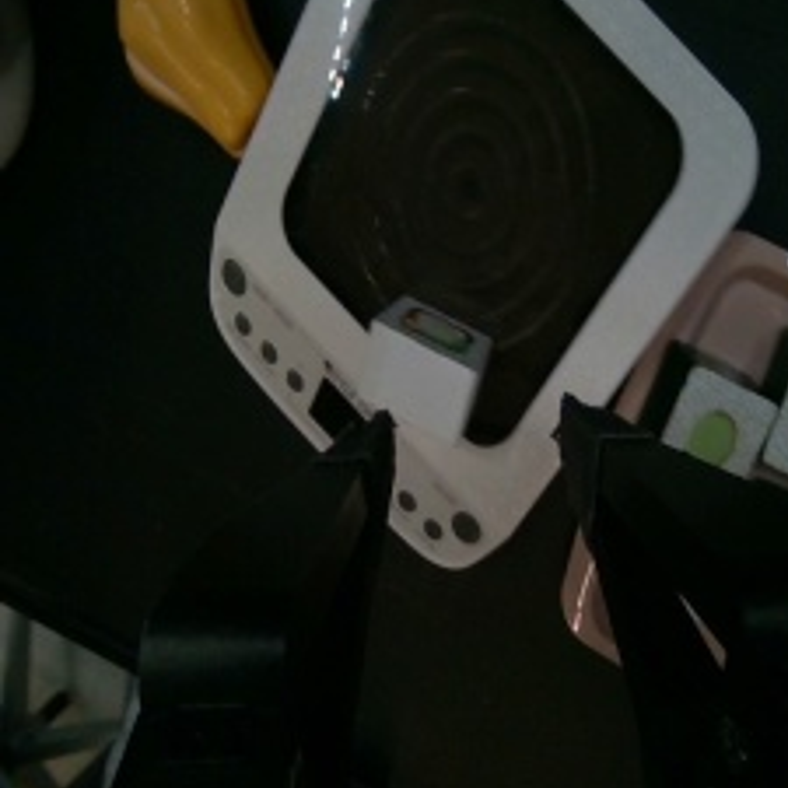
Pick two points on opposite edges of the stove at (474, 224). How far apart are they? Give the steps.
Real size ≈ 17.6 cm
Opposite edges: (275, 83), (644, 345)
Size in the image = √((644 - 275)² + (345 - 83)²) = 453 px
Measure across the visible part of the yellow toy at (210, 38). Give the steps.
Real size ≈ 5.4 cm
Opposite edges: (132, 68), (254, 23)
Size in the image = √((254 - 132)² + (68 - 23)²) = 130 px
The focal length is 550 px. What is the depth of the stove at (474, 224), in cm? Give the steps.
Depth = focal length · real size / size in the image = 550 · 17.6 / 453 = 21.4 cm
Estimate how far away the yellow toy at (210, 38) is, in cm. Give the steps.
Depth = focal length · real size / size in the image = 550 · 5.4 / 130 = 22.8 cm
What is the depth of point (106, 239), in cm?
29.9
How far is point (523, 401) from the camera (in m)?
0.24
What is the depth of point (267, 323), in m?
0.27
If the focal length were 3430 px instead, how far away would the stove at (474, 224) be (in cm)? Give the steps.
Depth = focal length · real size / size in the image = 3430 · 17.6 / 453 = 133.3 cm
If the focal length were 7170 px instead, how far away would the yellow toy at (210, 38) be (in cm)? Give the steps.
Depth = focal length · real size / size in the image = 7170 · 5.4 / 130 = 297.8 cm
